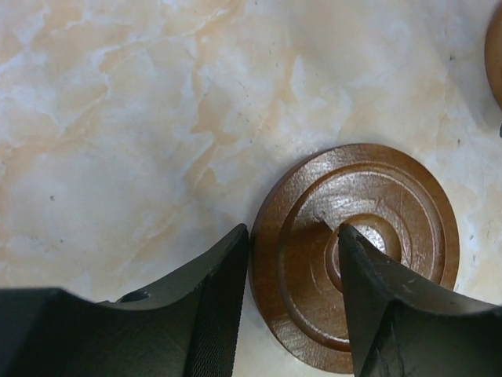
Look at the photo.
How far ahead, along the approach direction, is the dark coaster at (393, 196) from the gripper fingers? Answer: 2.2 cm
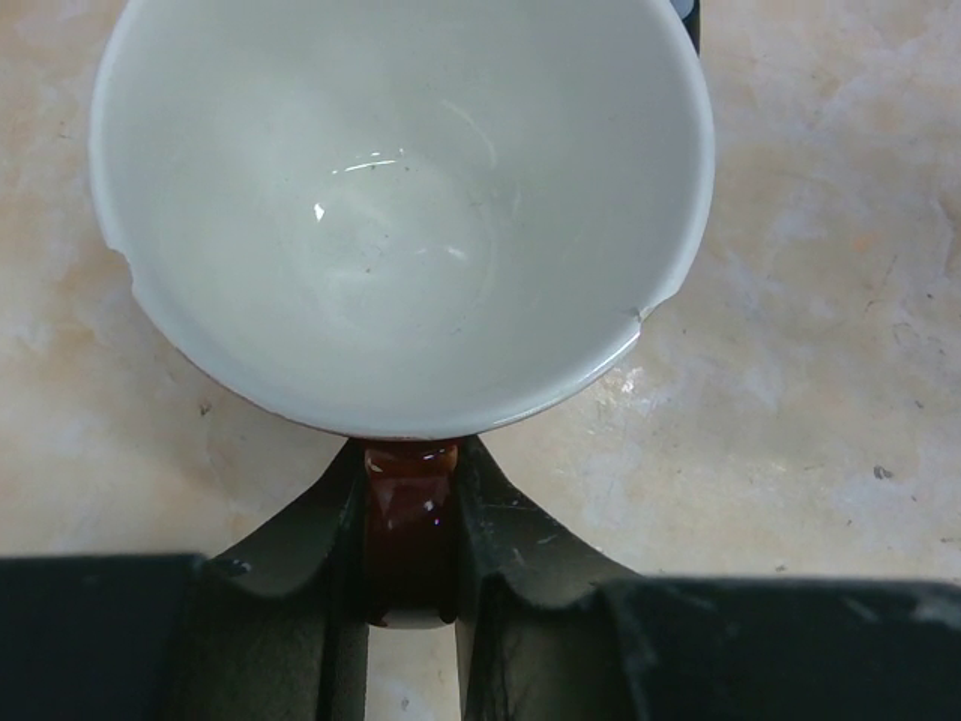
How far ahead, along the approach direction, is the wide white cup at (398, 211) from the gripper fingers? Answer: 6.1 cm
